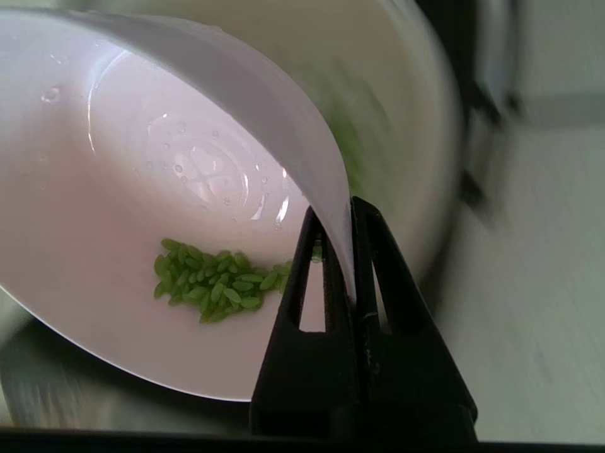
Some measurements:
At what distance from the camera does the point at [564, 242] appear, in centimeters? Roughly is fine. Approximately 31 cm
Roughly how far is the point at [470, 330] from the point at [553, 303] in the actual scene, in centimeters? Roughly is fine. Approximately 7 cm
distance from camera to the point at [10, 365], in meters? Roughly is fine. Approximately 0.24 m
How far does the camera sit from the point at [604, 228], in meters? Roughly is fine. Approximately 0.30 m
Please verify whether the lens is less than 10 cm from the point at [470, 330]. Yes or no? No
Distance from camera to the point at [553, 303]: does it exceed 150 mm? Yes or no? Yes
